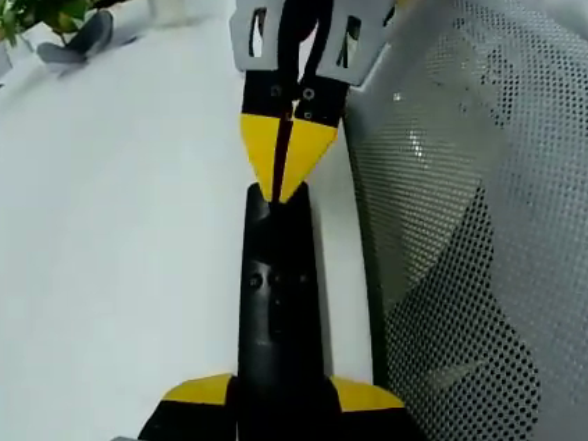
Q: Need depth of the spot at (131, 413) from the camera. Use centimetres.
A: It's about 10.6 cm away.
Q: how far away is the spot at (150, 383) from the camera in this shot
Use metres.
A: Estimated at 0.117 m.
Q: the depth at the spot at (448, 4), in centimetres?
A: The depth is 16.6 cm.
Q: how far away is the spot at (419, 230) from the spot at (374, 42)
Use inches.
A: Close to 5.0 in.
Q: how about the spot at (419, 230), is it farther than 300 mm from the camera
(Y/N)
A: N
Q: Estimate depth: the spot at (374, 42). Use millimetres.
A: Estimated at 110 mm.
